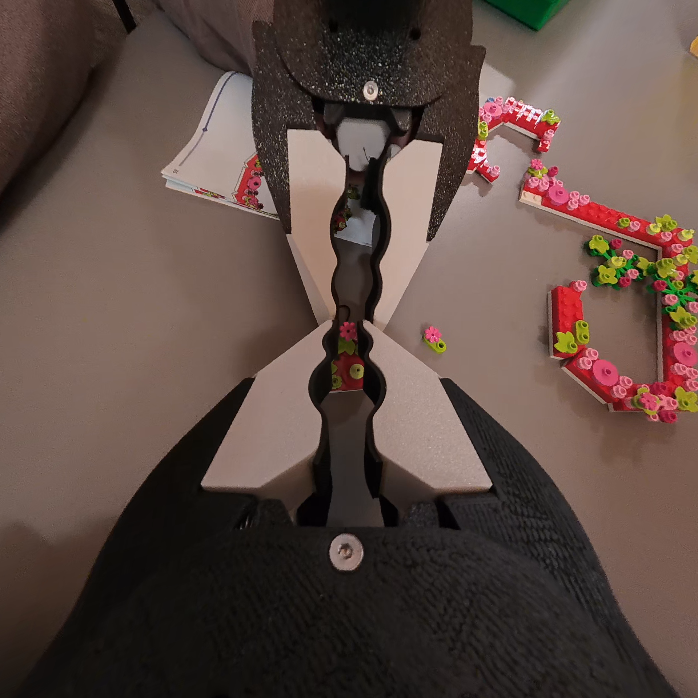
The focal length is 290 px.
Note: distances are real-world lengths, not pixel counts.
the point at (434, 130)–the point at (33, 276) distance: 22.3 cm
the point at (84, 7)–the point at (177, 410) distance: 26.7 cm
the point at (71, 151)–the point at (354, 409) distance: 24.9 cm
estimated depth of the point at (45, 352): 15.4 cm
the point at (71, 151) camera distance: 19.2 cm
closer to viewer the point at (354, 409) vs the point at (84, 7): the point at (354, 409)
